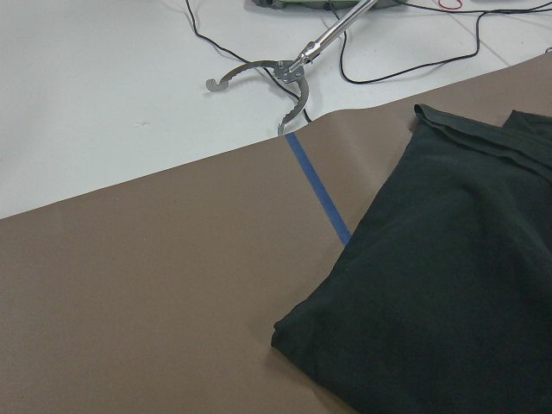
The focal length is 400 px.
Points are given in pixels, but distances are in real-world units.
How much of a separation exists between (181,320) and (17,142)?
43.3 centimetres

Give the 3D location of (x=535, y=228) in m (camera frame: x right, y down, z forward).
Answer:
(0.213, 0.016, 0.330)

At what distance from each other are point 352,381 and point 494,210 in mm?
190

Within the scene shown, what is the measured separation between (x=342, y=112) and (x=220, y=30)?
40.1 centimetres

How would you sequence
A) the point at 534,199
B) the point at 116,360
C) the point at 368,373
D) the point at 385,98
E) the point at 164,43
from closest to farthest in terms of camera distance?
1. the point at 368,373
2. the point at 116,360
3. the point at 534,199
4. the point at 385,98
5. the point at 164,43

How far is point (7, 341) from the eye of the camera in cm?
30.7

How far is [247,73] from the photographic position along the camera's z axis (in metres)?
0.64

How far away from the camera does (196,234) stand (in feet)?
1.16

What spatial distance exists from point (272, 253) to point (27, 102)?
0.52m

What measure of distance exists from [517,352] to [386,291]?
9.5 centimetres

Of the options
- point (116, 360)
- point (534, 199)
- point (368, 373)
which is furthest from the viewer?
point (534, 199)

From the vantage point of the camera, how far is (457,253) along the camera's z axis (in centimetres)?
32.3

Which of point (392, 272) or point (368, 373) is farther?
point (392, 272)

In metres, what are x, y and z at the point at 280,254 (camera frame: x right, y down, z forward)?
(0.004, 0.038, 0.338)

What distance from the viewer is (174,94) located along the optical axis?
619 mm

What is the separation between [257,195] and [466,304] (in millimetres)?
195

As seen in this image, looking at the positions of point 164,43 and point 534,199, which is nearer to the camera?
point 534,199

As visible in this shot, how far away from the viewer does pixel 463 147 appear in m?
0.38

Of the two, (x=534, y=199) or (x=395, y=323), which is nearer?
(x=395, y=323)

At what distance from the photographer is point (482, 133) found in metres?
0.39

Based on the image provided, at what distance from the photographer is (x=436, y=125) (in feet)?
1.31

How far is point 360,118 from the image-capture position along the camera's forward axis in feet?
1.38

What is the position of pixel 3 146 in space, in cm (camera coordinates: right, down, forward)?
(-38.8, -9.0, 56.7)
